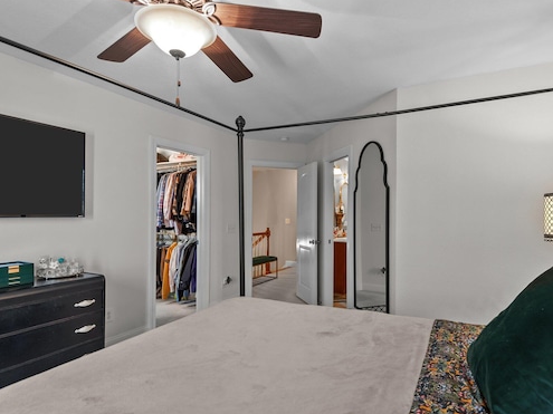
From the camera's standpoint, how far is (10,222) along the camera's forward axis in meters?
2.57

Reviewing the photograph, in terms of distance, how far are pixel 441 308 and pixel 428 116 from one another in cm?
169

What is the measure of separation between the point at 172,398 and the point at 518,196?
2773 mm

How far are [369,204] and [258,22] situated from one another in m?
2.35

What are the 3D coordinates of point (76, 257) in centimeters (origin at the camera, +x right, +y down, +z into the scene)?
(-165, 42, 292)

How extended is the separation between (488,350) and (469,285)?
218 centimetres

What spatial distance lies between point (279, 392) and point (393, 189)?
2.50 meters

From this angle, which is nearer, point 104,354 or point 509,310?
point 509,310

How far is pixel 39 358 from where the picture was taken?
7.28 ft

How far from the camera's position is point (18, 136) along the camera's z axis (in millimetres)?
2568

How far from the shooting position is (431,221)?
112 inches

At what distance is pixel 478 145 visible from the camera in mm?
2659

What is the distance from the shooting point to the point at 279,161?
5.01 m

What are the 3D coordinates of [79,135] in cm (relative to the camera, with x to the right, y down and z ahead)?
(-161, -59, 292)

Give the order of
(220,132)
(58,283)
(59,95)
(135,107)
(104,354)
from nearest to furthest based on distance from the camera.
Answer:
1. (104,354)
2. (58,283)
3. (59,95)
4. (135,107)
5. (220,132)

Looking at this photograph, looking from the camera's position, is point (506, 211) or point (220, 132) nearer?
point (506, 211)

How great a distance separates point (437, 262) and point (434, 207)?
0.49 meters

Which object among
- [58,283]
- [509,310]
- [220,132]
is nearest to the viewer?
[509,310]

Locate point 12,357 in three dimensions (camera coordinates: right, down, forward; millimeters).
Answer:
(-1547, 895, 2091)

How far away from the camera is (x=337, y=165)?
522 centimetres

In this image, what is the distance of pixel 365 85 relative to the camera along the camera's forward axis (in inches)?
116

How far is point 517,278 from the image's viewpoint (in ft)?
8.13
